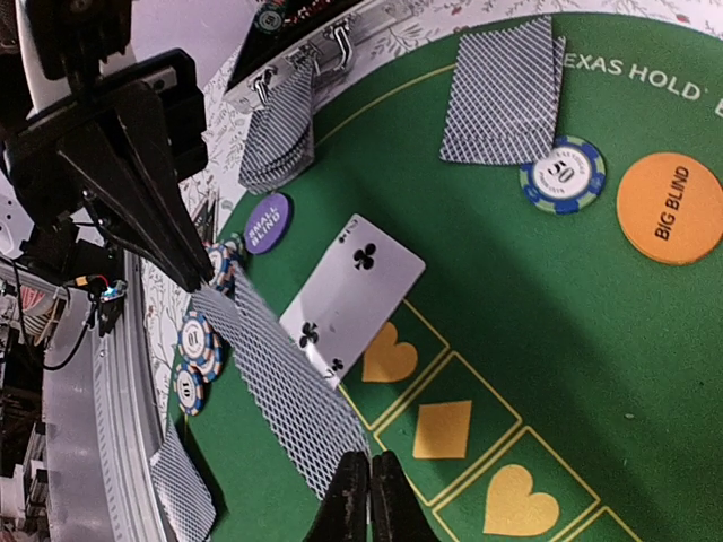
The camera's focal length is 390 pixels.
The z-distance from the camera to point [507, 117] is 176 millimeters.
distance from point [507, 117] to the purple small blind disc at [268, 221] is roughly 170 millimeters
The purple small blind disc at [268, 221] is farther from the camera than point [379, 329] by 80 millimeters.
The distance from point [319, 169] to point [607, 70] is 189 millimeters.
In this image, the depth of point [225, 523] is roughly 200 millimeters.
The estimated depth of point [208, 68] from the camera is 549 millimeters.
